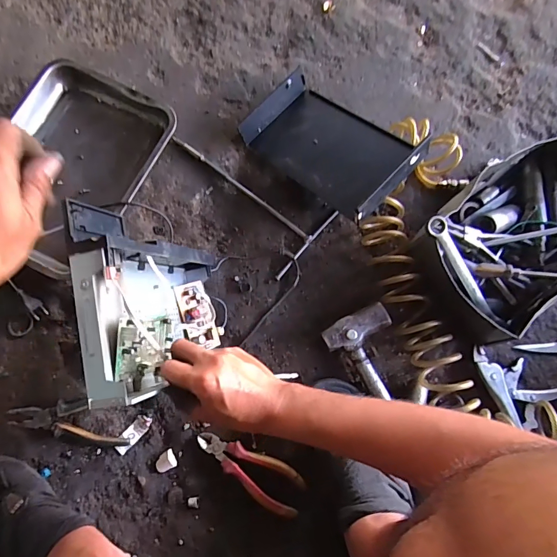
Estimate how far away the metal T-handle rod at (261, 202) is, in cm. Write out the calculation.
Edge pixels: (172, 138), (338, 215)
True span across the line of sight ≈ 32.0 cm
Span in pixels = √((338 - 172)² + (215 - 138)²) = 183 px
Focal length ≈ 400 px
Depth = focal length × true span / span in pixels = 400 × 32.0 / 183 = 69.9 cm
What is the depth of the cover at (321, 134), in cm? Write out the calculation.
Edge pixels: (266, 98), (396, 188)
True span across the line of sight ≈ 26.4 cm
Span in pixels = √((396 - 266)² + (188 - 98)²) = 158 px
Depth = focal length × true span / span in pixels = 400 × 26.4 / 158 = 66.8 cm
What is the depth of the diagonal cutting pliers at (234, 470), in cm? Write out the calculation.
Edge pixels: (196, 439), (297, 511)
True span across the line of sight ≈ 18.5 cm
Span in pixels = √((297 - 196)² + (511 - 439)²) = 124 px
Depth = focal length × true span / span in pixels = 400 × 18.5 / 124 = 59.7 cm
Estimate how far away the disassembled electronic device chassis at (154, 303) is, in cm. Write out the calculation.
Edge pixels: (98, 207), (98, 409)
True span across the line of sight ≈ 26.8 cm
Span in pixels = 409 - 207 = 202 px
Depth = focal length × true span / span in pixels = 400 × 26.8 / 202 = 53.1 cm
